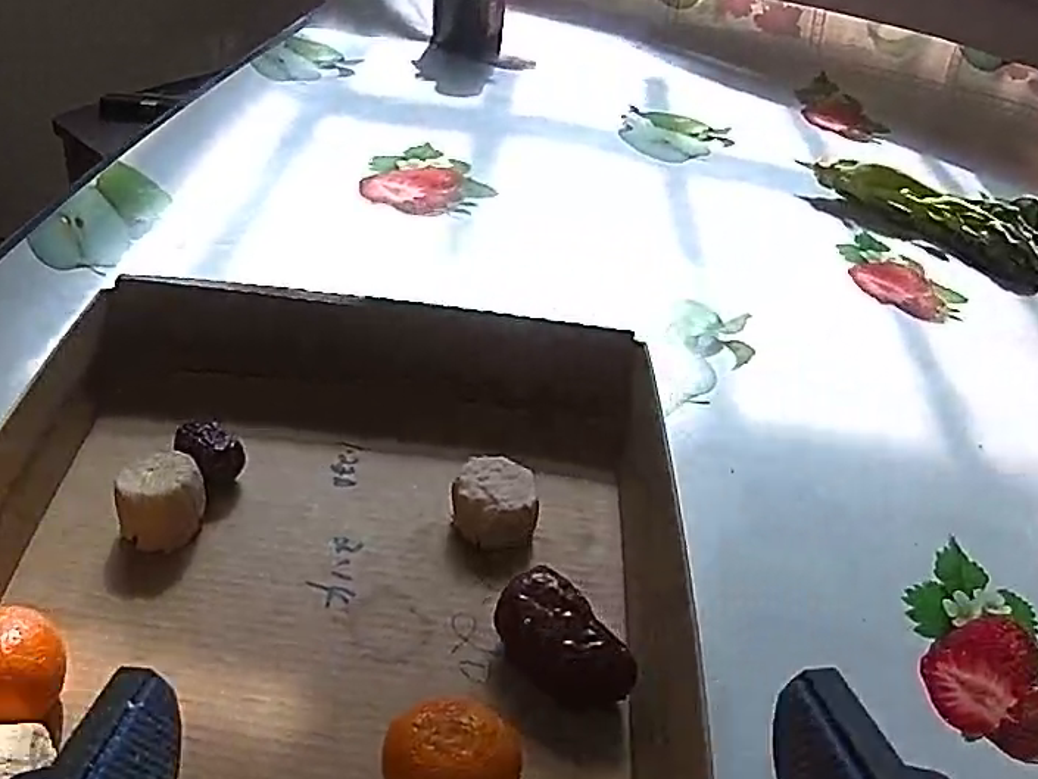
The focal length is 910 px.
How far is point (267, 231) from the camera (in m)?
0.426
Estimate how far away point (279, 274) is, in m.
0.398
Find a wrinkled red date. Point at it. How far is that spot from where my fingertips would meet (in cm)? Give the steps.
Where the fingertips would meet: pixel (476, 668), depth ≈ 13.1 cm
Wrinkled red date: pixel (544, 620), depth ≈ 23.7 cm
Forward = object depth - fingertip depth = 23.7 - 13.1 = 10.6 cm
Right of the fingertips ≈ 1.8 cm
Down from the fingertips ≈ 1.5 cm
Total distance = √(forward² + right² + down²) = √(10.6² + 1.8² + 1.5²) = 10.9 cm
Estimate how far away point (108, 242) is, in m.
0.388
